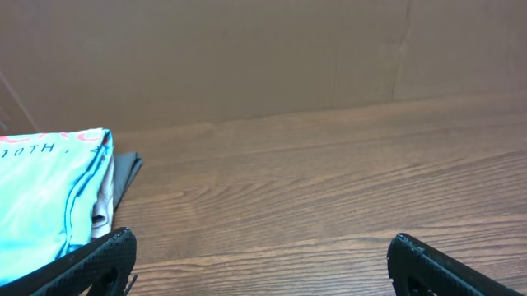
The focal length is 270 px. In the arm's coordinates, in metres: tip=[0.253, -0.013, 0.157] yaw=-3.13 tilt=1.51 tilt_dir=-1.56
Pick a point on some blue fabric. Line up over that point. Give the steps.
Blue fabric: at (53, 164)
Spot straight below the gripper: below the picture
Gap right in the picture ~ -0.267 m
Gap up in the picture ~ 0.209 m
Picture right, in the arm's axes = (cos(yaw), sin(yaw)) = (cos(-3.13), sin(-3.13)) = (-1.000, -0.012)
Picture up, in the arm's axes = (-sin(yaw), cos(yaw)) = (0.012, -1.000)
Move = gap right * picture right + gap up * picture up = -0.267 * (-1.000, -0.012) + 0.209 * (0.012, -1.000) = (0.270, -0.206) m
Goal = tip + move = (0.253, -0.013) + (0.270, -0.206) = (0.523, -0.219) m
Distance to move = sqrt(0.270**2 + (-0.206)**2) = 0.340 m
Already lined up (within 0.02 m)? 0.340 >= 0.02, so no
